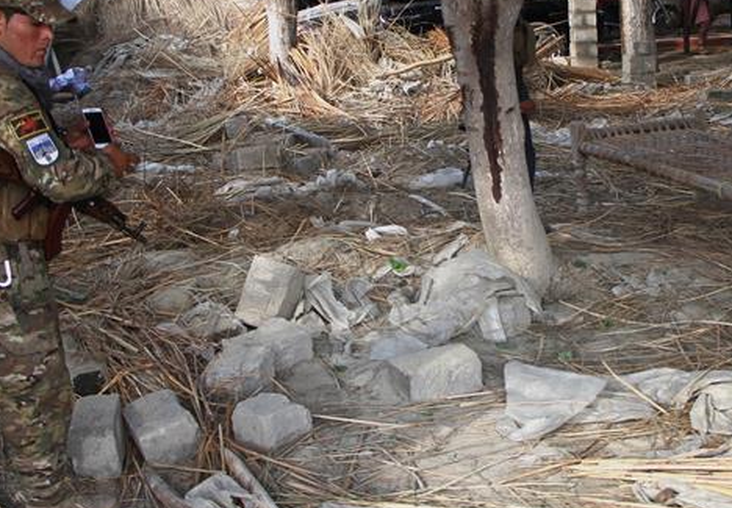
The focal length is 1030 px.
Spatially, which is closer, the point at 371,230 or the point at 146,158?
the point at 371,230

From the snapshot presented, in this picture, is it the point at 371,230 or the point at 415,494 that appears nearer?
the point at 415,494

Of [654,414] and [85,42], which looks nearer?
[654,414]

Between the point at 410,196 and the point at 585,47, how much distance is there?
22.9 ft

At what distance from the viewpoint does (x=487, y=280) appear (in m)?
4.57

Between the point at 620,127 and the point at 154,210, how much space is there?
111 inches

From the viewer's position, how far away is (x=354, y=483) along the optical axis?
338 cm

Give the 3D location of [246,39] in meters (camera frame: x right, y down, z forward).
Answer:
(-1.36, -2.45, 11.75)

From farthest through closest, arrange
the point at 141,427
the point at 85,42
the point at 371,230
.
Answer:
1. the point at 85,42
2. the point at 371,230
3. the point at 141,427

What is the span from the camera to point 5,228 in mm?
3052

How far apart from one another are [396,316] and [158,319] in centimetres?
105

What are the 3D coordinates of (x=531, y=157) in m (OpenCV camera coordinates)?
(0.91, -0.54, 5.65)

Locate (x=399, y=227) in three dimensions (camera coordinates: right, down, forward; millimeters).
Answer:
(188, -148, 5684)

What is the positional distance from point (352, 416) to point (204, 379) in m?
0.60

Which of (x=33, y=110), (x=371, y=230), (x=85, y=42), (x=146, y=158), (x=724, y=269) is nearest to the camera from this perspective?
(x=33, y=110)

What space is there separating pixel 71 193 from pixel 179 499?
3.31 ft

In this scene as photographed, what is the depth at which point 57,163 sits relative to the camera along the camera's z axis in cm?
289

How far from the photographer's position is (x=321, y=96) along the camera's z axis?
10.2 meters

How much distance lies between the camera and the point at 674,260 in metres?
4.94

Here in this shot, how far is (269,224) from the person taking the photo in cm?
599

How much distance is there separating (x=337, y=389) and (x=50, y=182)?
5.14ft

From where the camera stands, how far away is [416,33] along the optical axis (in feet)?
42.4

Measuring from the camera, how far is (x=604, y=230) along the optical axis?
5541 mm
